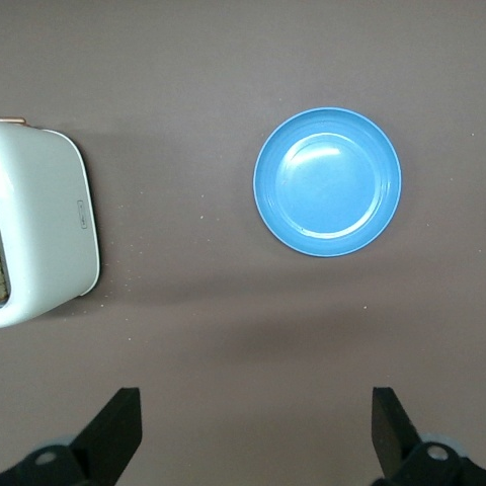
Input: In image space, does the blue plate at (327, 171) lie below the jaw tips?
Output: No.
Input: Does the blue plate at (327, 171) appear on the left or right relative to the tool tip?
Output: The answer is right.
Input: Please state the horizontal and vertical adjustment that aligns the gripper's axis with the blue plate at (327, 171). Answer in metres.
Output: Shift 0.071 metres right and 0.133 metres up.
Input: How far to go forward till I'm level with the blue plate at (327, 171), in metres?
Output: 0.389 metres along the approach axis.
